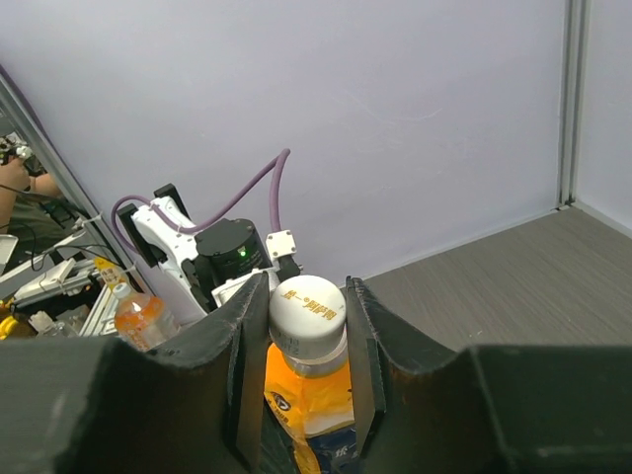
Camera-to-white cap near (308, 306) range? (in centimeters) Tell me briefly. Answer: I'd estimate 13.5cm.
